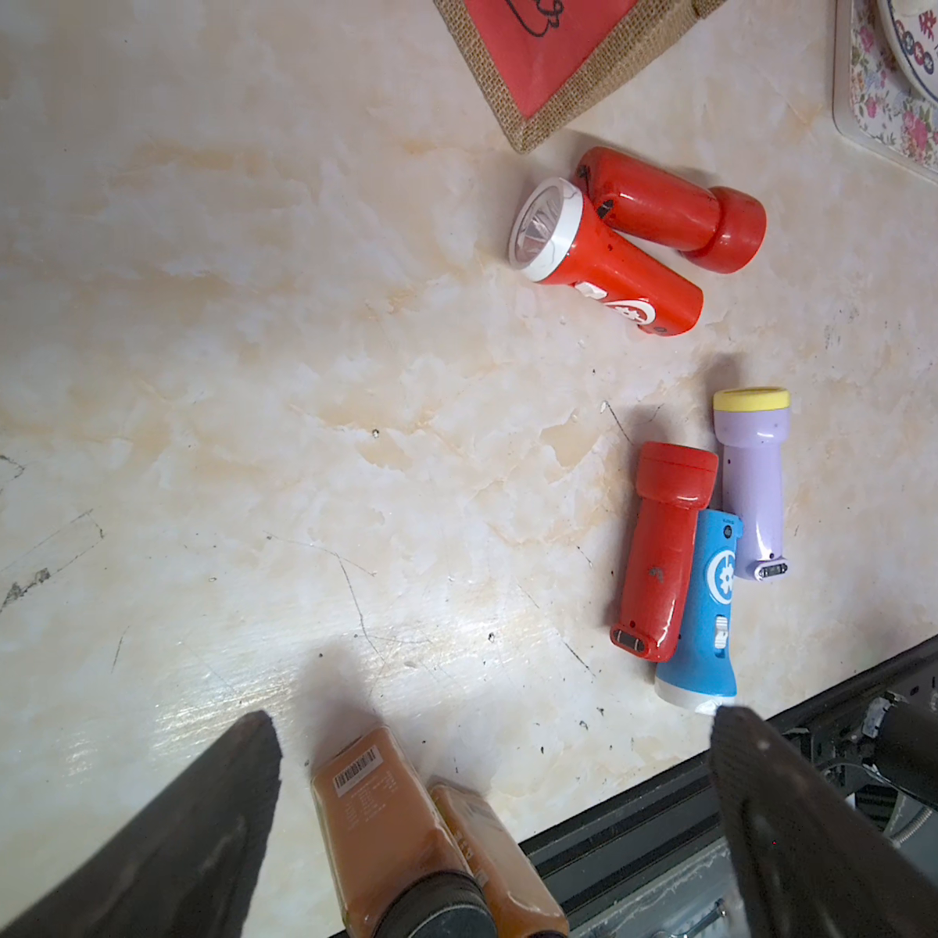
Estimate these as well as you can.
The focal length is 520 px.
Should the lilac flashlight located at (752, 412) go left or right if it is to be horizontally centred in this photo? Left
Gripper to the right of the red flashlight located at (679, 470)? No
